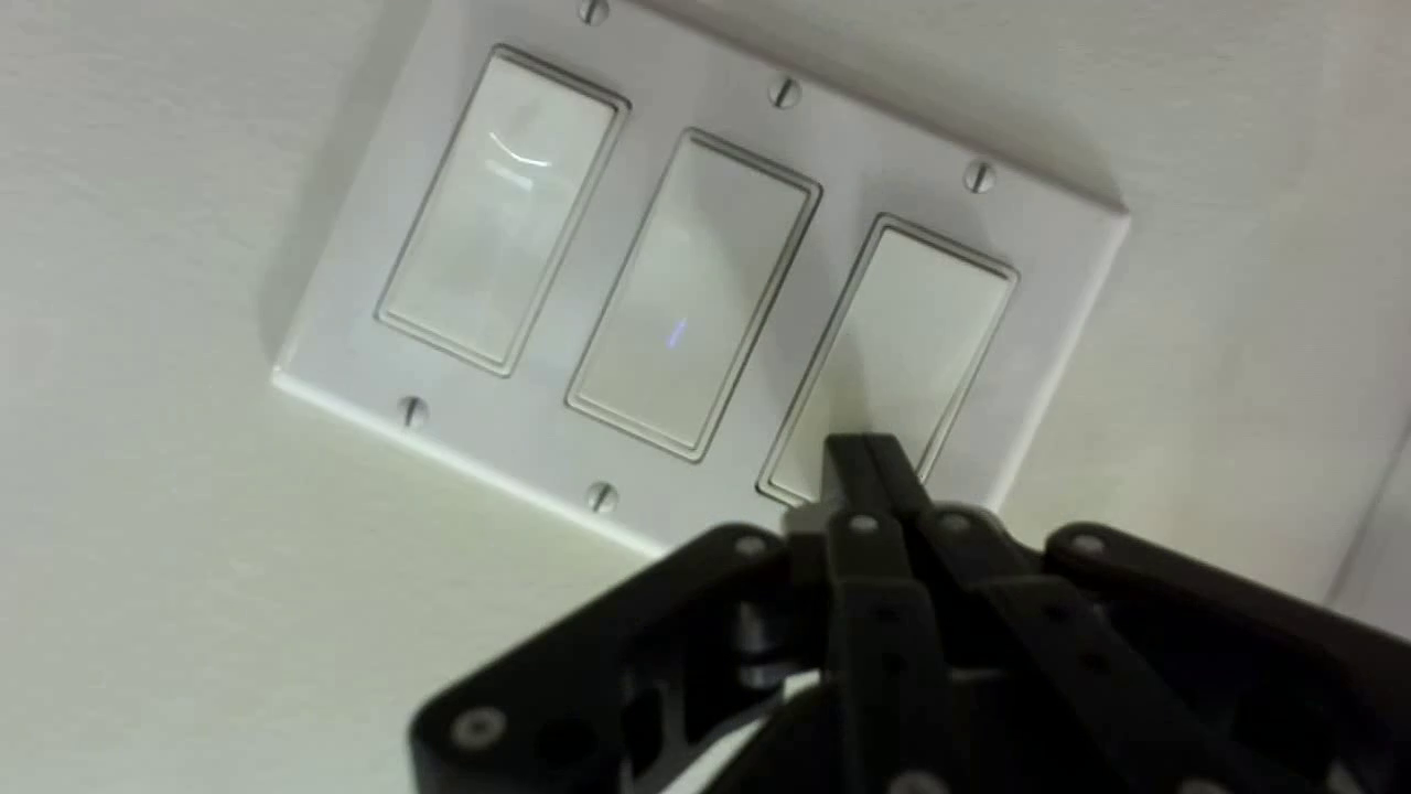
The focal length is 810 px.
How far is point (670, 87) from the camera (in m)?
0.183
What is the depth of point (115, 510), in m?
0.189
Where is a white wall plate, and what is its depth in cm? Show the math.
Pixel: (668, 274)
Opposite edges: (366, 157), (1028, 441)
Size in pixels = sqrt((1028 - 366)^2 + (441 - 157)^2) = 720 px
Physical size: about 16.3 cm
Distance = focal length * physical size / size in pixels = 810 * 16.3 / 720 = 18.3 cm
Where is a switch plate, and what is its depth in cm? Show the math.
Pixel: (502, 428)
Opposite edges: (599, 528), (798, 70)
Size in pixels = sqrt((798 - 599)^2 + (528 - 70)^2) = 499 px
Physical size: about 11.3 cm
Distance = focal length * physical size / size in pixels = 810 * 11.3 / 499 = 18.3 cm
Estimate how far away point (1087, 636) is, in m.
0.094
